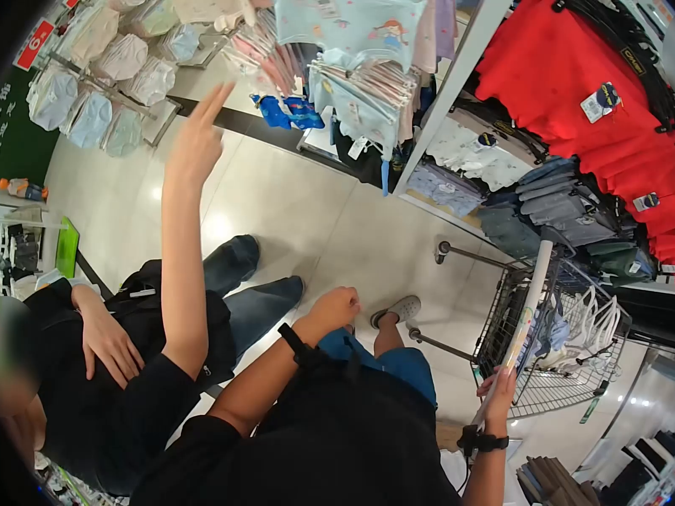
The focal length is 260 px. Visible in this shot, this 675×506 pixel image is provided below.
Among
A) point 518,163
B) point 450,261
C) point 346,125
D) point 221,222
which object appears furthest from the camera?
point 221,222

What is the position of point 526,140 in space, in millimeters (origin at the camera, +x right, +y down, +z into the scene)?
(450, -274, 457)

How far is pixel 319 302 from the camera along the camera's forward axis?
48.3 cm

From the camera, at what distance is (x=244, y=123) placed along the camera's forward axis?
1389 millimetres

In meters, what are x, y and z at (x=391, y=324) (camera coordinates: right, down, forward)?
(0.256, 0.343, 1.195)

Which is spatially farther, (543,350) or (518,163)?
(543,350)

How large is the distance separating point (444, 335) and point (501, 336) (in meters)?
0.549

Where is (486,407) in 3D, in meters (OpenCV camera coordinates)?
(0.282, 0.303, 0.374)

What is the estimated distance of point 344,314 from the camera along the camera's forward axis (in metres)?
0.463

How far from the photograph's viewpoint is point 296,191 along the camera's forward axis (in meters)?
1.408

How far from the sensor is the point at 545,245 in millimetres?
386

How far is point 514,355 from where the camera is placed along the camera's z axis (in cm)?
38.8

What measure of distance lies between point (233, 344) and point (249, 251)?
71.1 cm

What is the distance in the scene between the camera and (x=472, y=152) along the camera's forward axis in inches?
23.00

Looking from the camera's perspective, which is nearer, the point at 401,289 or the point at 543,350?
the point at 543,350

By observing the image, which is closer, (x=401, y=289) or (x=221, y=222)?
(x=401, y=289)

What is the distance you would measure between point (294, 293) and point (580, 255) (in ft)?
4.485

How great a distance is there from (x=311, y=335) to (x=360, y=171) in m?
0.850

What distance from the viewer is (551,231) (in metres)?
0.390

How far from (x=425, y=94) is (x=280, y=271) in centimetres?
111.3

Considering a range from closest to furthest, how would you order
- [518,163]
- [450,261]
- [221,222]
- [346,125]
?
[518,163]
[346,125]
[450,261]
[221,222]

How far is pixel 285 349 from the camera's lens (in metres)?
0.393

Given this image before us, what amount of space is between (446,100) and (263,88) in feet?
2.028
